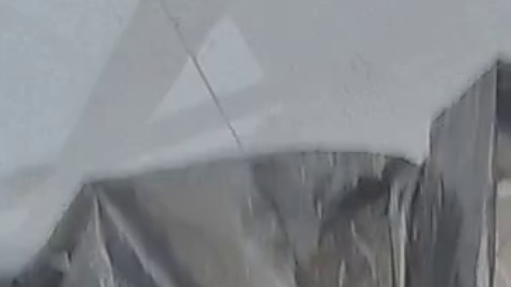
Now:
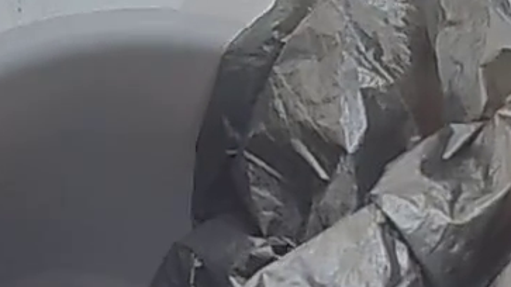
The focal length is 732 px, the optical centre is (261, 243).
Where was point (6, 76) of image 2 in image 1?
out of view
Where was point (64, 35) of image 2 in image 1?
out of view
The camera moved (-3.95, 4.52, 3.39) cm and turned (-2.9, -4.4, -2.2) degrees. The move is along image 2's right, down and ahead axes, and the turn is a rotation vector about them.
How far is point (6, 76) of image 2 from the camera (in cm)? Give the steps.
In image 1: out of view, so can't triangulate
Depth ≈ 16.5 cm
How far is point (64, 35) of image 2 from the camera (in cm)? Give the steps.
In image 1: out of view, so can't triangulate
Depth ≈ 17.1 cm
